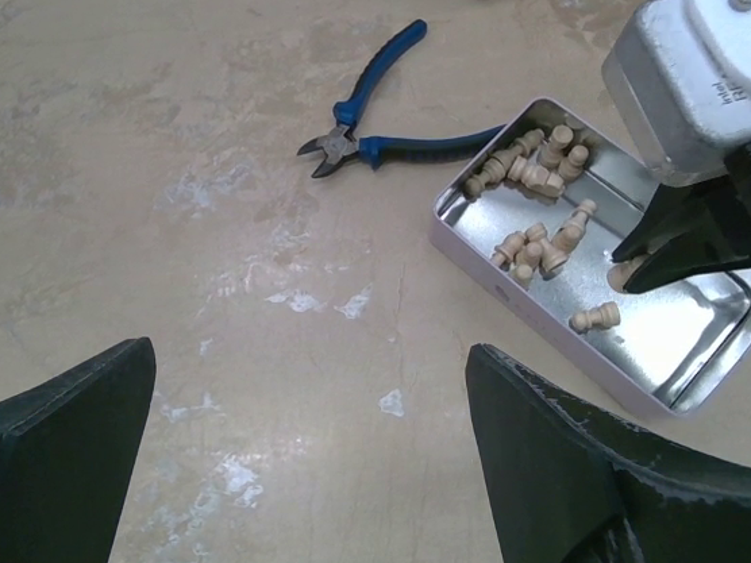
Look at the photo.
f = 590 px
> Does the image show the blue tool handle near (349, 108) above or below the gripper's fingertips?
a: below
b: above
b
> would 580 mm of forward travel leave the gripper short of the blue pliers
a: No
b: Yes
a
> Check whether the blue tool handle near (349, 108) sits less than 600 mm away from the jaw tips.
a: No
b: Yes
b
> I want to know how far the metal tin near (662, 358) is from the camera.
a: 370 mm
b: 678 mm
a
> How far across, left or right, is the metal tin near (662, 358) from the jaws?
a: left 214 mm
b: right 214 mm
b
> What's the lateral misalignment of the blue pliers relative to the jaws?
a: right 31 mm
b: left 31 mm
a
